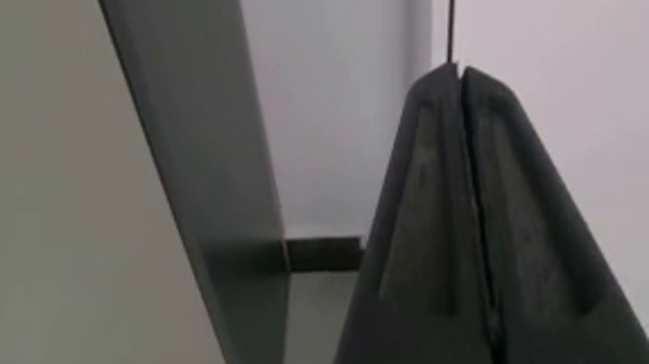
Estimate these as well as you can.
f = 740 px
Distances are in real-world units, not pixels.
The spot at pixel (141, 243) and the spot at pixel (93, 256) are 39 mm apart.
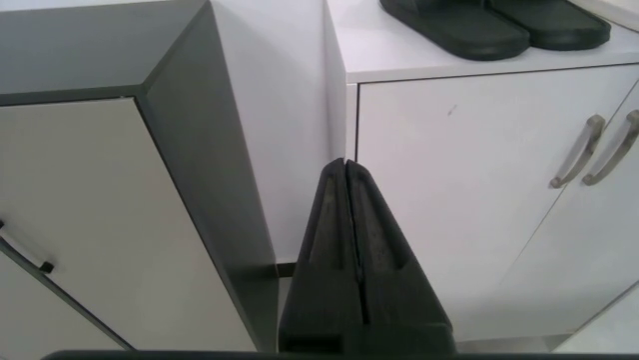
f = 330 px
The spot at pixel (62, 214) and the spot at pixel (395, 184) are 331 mm apart.
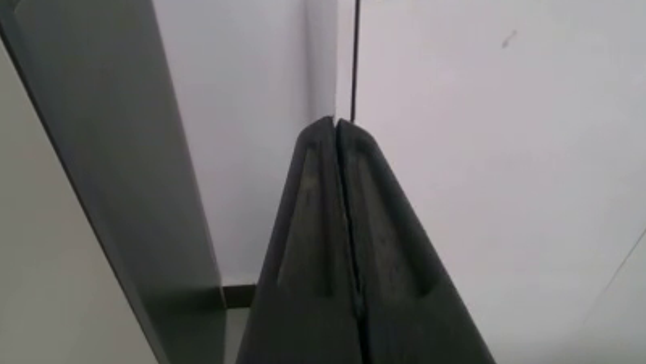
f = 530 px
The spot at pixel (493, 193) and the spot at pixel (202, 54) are 325 mm apart.
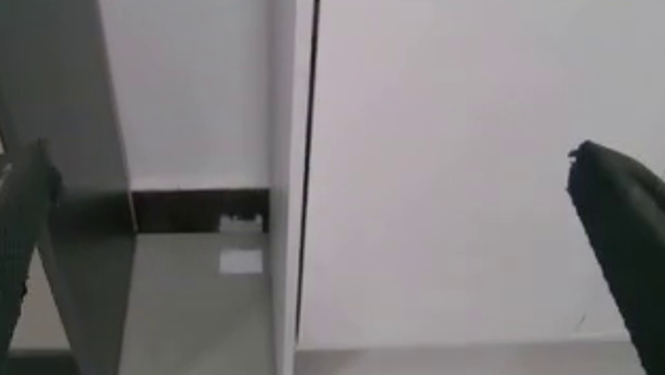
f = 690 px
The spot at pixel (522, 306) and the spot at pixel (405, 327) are 91 mm apart.
